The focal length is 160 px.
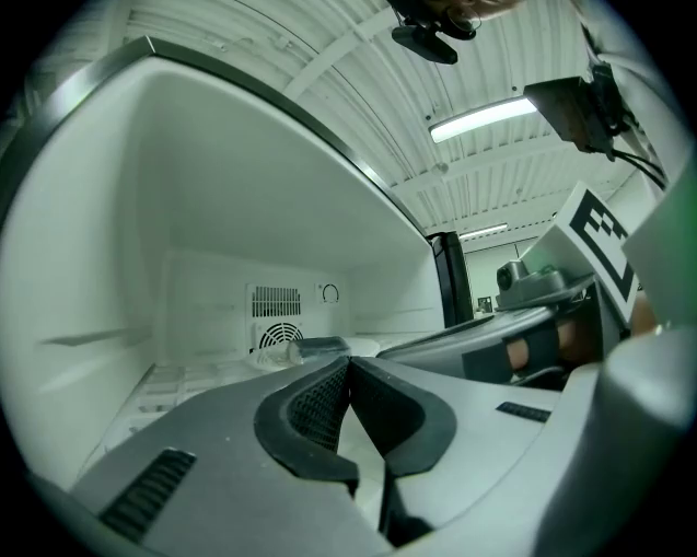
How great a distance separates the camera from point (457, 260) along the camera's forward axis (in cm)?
29.2

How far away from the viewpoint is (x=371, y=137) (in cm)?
189.9

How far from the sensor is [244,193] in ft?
0.432

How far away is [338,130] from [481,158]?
2.359 metres

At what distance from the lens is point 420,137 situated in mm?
1836

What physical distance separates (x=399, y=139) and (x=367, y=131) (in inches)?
19.40

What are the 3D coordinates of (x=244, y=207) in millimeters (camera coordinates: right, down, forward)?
(-104, -71, 144)

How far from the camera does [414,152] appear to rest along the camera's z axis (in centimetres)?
213.2

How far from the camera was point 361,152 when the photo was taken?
2173 millimetres

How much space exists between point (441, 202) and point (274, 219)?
436.9 cm

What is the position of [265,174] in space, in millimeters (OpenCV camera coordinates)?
(-73, -91, 123)

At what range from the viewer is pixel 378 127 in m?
1.737

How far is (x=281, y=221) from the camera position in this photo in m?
0.173

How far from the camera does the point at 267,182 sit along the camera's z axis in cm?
12.9

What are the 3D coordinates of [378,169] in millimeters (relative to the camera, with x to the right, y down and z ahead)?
(502, -1881, 2523)
